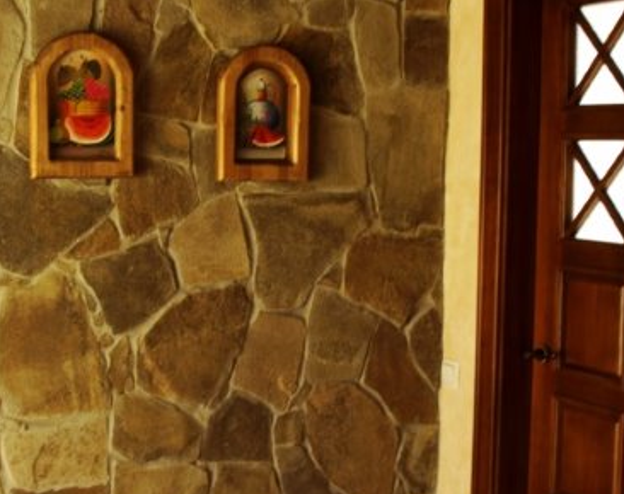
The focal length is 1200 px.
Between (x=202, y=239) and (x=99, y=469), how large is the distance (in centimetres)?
71

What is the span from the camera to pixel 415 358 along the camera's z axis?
3847 millimetres

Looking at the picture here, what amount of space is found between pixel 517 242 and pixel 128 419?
1267 millimetres

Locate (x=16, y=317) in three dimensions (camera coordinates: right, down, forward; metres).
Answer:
(-0.80, 0.19, 3.22)

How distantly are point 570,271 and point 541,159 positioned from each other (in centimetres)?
35

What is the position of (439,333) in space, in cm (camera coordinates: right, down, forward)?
(40, 27, 388)

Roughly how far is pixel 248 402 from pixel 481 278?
2.62 ft

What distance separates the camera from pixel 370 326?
12.4 feet

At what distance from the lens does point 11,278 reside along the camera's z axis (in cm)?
320

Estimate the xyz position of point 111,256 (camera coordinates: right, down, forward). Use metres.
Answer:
(-0.56, 0.03, 3.33)

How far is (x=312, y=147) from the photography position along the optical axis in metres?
3.64

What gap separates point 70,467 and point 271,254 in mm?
851

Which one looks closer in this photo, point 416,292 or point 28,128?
point 28,128

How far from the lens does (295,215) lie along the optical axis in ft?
11.9

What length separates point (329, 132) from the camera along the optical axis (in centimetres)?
366

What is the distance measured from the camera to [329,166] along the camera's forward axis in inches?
144

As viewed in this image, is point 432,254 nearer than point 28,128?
No

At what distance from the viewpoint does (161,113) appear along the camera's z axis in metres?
3.38

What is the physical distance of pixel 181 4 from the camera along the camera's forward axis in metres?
3.39

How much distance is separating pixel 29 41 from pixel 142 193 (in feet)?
1.70
